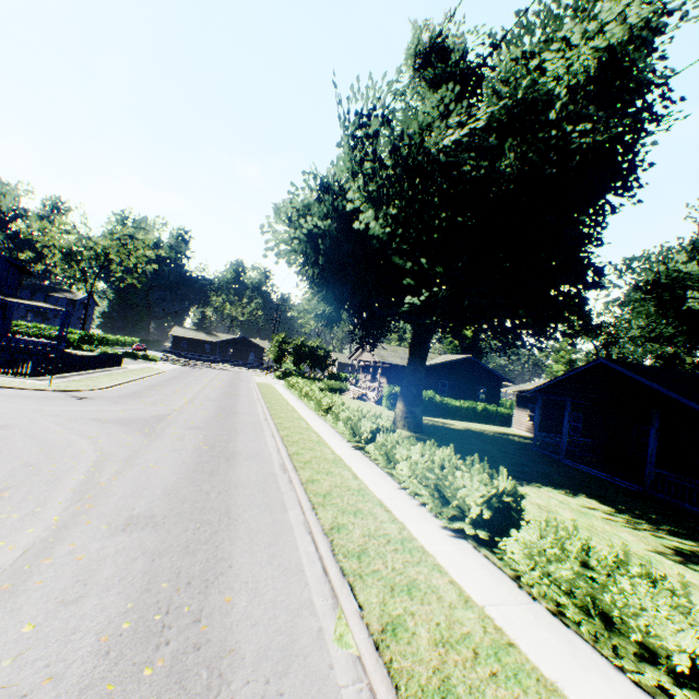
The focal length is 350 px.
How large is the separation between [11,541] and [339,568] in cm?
492

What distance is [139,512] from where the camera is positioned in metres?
6.61

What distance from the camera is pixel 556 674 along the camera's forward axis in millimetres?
4191

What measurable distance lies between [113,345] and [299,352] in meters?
39.7

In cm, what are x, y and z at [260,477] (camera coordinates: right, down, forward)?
(-243, 351, 955)

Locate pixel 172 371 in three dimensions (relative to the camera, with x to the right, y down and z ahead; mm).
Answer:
(-18488, 2332, 36406)

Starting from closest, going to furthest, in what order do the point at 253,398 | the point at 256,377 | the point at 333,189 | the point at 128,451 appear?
the point at 128,451 → the point at 333,189 → the point at 253,398 → the point at 256,377

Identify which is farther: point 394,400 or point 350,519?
point 394,400

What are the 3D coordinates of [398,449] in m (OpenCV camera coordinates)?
(1.66, 3.42, 11.96)

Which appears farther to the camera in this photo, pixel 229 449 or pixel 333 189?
pixel 333 189

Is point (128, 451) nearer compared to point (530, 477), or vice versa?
point (128, 451)

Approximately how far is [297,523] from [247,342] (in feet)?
245

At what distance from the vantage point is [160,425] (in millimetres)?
13445

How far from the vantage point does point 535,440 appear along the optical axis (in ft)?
72.9

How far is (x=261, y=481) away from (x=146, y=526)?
3.40m

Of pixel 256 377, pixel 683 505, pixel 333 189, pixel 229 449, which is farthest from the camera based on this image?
pixel 256 377

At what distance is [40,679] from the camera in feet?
10.7

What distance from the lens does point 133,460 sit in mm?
9273

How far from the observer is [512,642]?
15.1 ft

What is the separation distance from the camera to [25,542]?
205 inches

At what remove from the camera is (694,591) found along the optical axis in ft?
23.0

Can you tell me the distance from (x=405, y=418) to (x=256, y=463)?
13067 mm

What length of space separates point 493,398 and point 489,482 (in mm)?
34297
